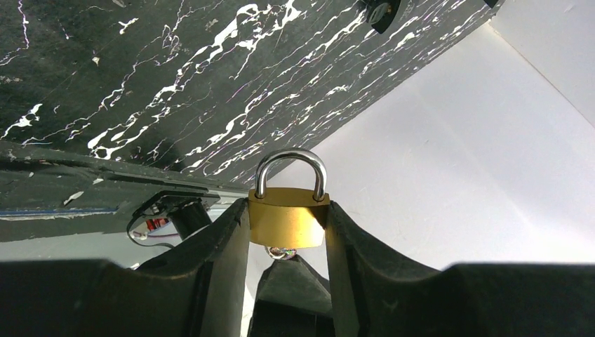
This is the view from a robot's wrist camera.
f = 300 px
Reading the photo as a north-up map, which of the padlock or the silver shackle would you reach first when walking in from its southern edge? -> the padlock
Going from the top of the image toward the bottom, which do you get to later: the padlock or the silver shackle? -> the padlock
